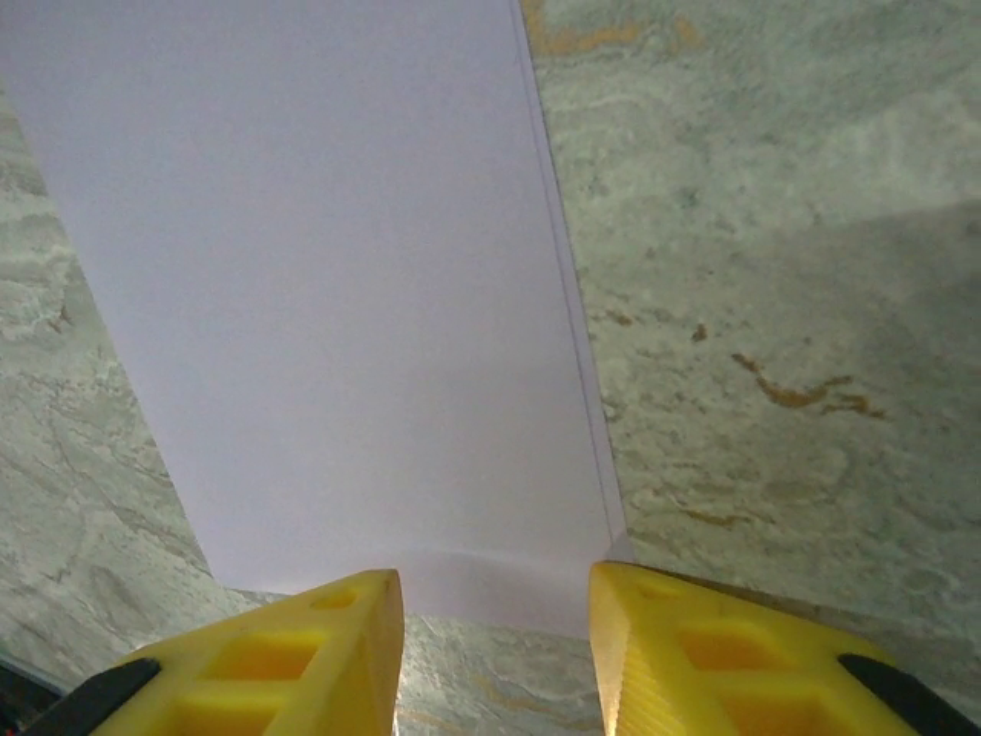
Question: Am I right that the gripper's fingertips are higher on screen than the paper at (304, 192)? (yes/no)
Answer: No.

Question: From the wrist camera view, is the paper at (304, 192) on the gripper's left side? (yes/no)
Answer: Yes.

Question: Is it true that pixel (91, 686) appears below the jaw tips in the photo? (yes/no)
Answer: Yes.

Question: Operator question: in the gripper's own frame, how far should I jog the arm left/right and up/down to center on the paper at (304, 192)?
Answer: Left by 2.9 cm, up by 5.8 cm.

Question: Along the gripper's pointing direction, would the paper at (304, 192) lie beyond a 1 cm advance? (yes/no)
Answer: Yes.

